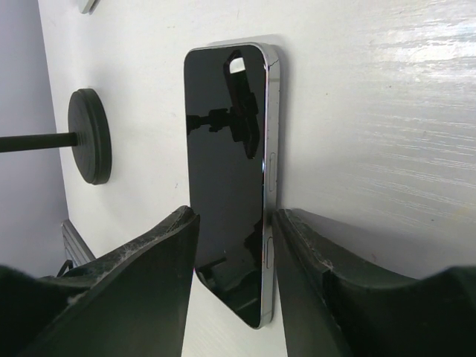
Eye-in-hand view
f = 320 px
TCP approach distance the phone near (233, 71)	5.3 cm
left/right shift for the black stand near (86, 137)	16.8 cm left
the black stand near (86, 137) depth from viewpoint	35.2 cm
